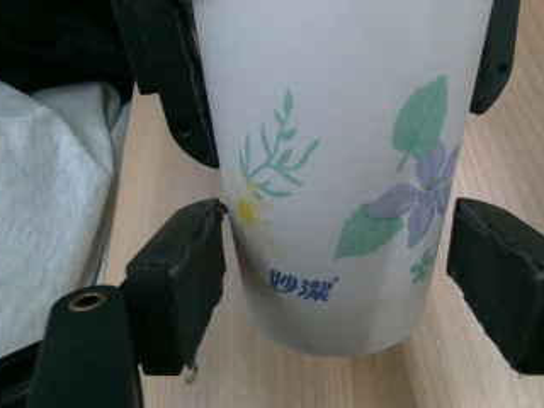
Along the viewing direction, how far away is the spot at column 46, row 296? (in mm) A rough figure will do. Digits only. Answer: 173
Along the viewing direction, how far away is the grey cloth @ column 24, row 221? (in mm) A rough figure will do. Digits only. Answer: 191
Along the viewing direction, how far away is the spot at column 254, row 160? (in mm) A rough figure will do. Digits only. Answer: 69
Along the viewing direction, how far away is the spot at column 323, row 189? (in mm) A rough figure will do. Digits only. Answer: 66
Along the viewing direction, how far away is the spot at column 75, row 34? (in mm) A rough figure will do. Digits only. Answer: 263
